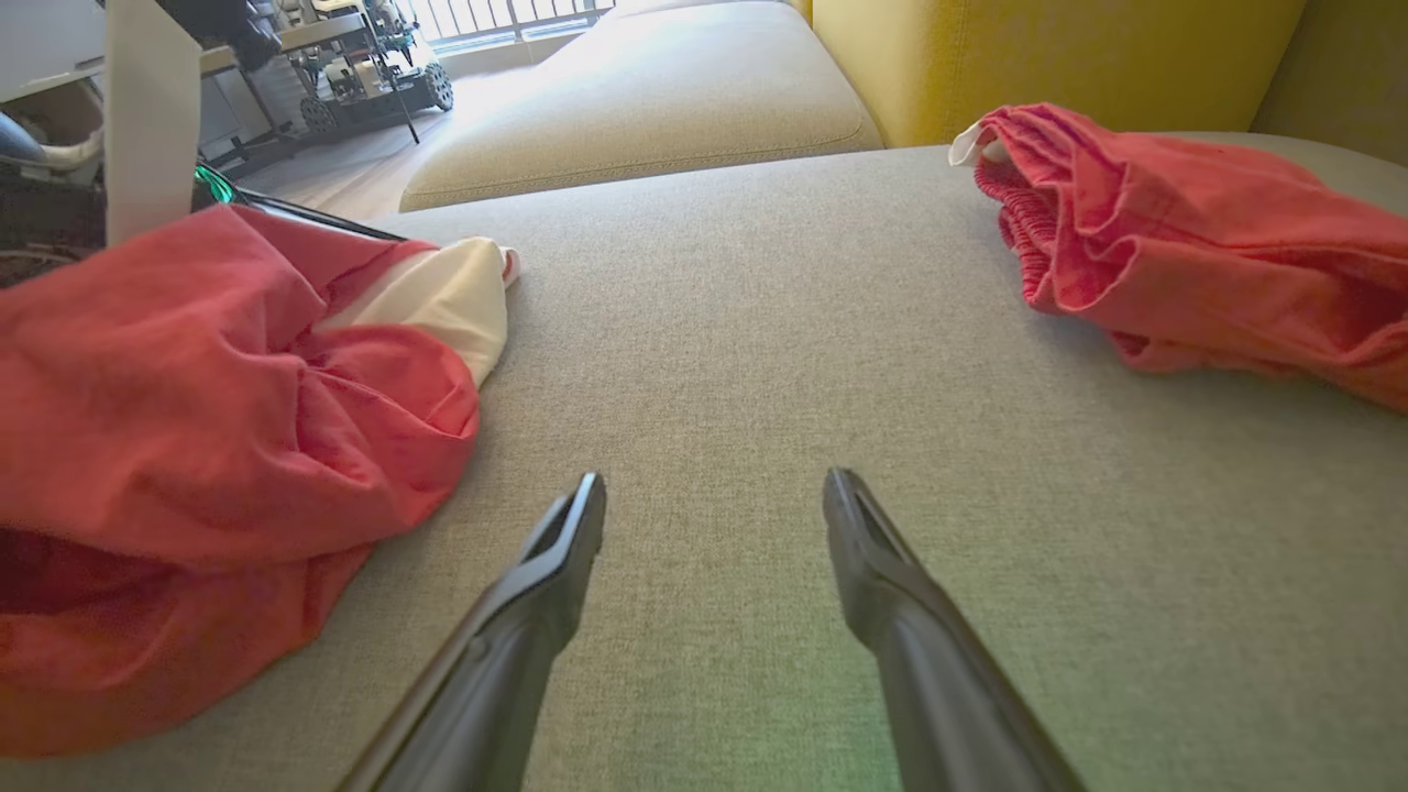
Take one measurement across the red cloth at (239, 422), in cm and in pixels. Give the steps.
Real size ~ 13.9 cm
Opposite edges: (239, 209), (239, 685)
Apparent size = 685 - 209 = 476 px
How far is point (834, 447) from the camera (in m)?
0.169
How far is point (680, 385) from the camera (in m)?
0.196
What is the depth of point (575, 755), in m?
0.124
